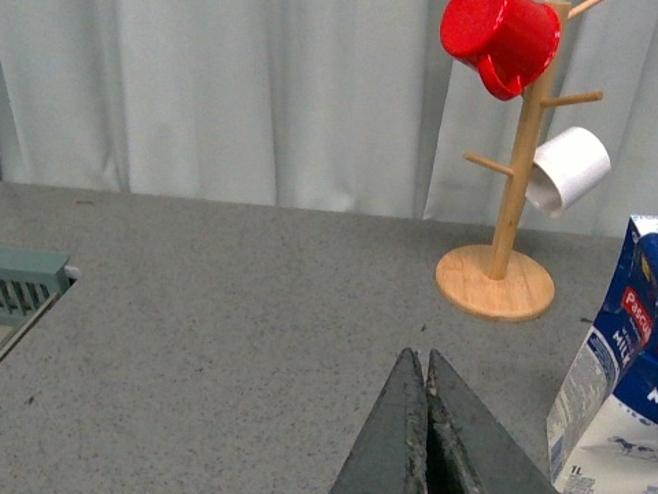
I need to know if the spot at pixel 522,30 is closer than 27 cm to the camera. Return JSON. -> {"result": false}
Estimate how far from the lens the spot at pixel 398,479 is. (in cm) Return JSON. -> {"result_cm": 6.6}
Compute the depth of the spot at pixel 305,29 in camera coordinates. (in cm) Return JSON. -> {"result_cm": 63.0}
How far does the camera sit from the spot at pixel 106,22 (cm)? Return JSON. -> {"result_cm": 66.5}
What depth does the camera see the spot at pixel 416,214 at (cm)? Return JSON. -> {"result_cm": 72.2}
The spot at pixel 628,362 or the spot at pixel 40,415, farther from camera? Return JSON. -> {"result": "spot at pixel 40,415"}
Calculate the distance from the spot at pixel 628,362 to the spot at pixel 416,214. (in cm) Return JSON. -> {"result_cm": 42.3}
